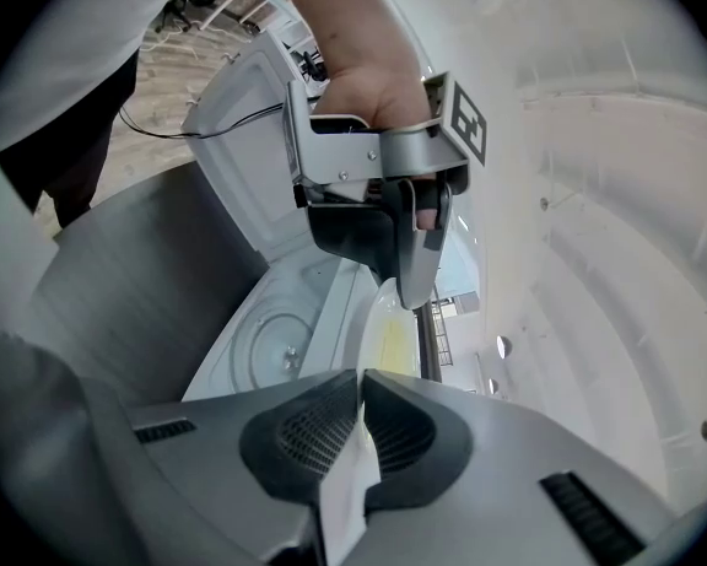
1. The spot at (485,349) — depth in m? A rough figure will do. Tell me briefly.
The spot at (485,349) sits 5.87 m from the camera.
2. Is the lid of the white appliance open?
Yes, it is open.
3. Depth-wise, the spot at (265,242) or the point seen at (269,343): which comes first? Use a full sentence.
Comparing the spot at (265,242) with the point seen at (269,343), the nearer to the camera is the point seen at (269,343).
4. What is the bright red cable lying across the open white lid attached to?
The cable across the lid is black, not red, and what it attaches to isn't clear.
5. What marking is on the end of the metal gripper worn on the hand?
It has a square black-and-white marker pattern.
